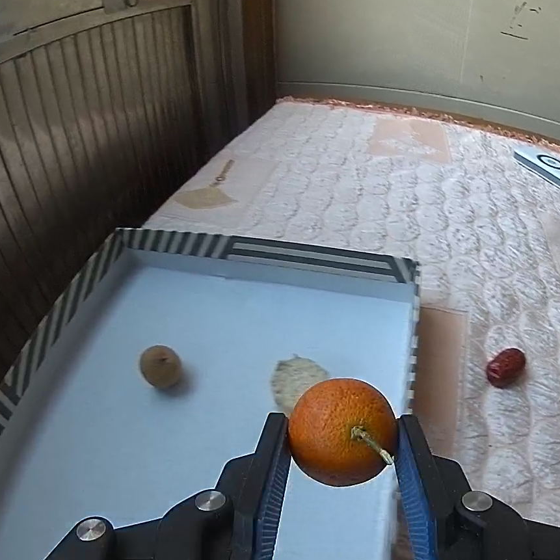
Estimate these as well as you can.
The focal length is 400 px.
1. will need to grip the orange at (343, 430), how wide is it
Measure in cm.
3.0 centimeters
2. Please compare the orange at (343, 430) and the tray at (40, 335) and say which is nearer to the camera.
The orange
